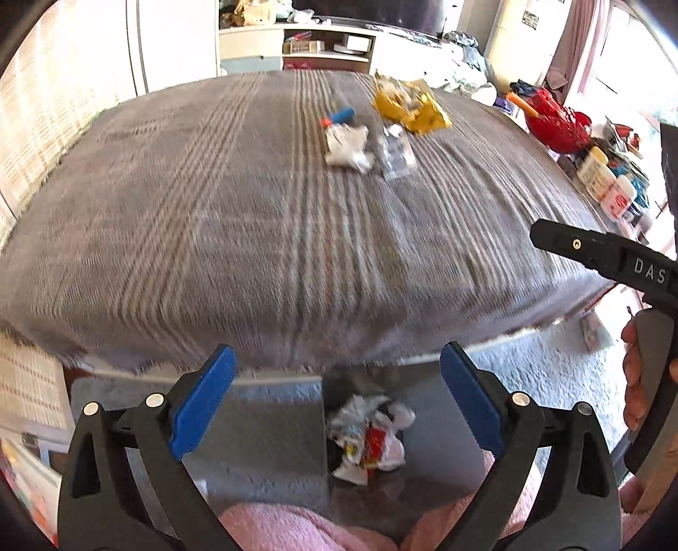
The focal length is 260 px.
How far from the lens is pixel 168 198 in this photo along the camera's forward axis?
17.8 centimetres

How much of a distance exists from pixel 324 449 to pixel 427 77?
184.0 centimetres

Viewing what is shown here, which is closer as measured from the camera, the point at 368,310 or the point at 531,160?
the point at 368,310

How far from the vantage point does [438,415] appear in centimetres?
46.0

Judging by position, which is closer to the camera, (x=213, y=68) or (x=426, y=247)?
(x=426, y=247)

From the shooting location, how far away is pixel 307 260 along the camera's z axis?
0.161m

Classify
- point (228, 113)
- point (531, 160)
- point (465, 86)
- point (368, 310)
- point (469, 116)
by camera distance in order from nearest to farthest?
point (368, 310)
point (228, 113)
point (531, 160)
point (469, 116)
point (465, 86)

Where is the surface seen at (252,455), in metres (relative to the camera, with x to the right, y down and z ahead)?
(-0.160, 0.337, 0.376)

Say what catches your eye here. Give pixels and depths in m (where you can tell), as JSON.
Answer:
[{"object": "grey striped bed", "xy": [212, 203], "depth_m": 0.179}, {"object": "yellow foil wrapper", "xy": [408, 104], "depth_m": 0.241}, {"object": "metal bin", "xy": [323, 423]}, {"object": "white crumpled wrapper", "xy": [344, 146], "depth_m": 0.216}, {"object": "red bag", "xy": [554, 118]}]

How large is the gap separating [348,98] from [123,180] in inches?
12.75

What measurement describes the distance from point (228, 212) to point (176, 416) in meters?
0.150

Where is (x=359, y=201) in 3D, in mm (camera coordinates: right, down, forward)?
(16, -56, 197)

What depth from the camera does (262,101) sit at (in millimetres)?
301

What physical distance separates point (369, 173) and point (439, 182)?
0.233ft

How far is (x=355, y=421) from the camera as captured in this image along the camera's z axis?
0.392 metres

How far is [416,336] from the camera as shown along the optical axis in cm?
21.2

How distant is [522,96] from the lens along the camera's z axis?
1095mm

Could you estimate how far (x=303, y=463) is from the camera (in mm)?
382
